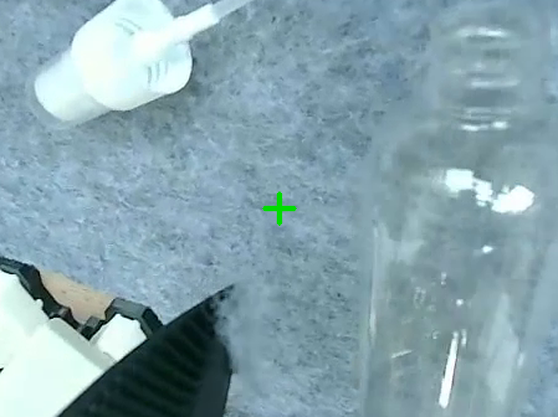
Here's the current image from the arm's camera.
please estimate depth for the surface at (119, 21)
4.8 inches
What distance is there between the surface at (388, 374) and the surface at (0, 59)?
6.0 inches
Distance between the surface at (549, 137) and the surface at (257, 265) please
3.6 inches
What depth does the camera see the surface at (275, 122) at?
5.5 inches
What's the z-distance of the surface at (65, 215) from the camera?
7.6 inches
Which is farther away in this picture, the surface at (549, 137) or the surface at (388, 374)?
the surface at (388, 374)
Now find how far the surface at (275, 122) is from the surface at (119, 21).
1.7 inches
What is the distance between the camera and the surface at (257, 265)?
6.9 inches
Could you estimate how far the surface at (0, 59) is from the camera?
6.2 inches
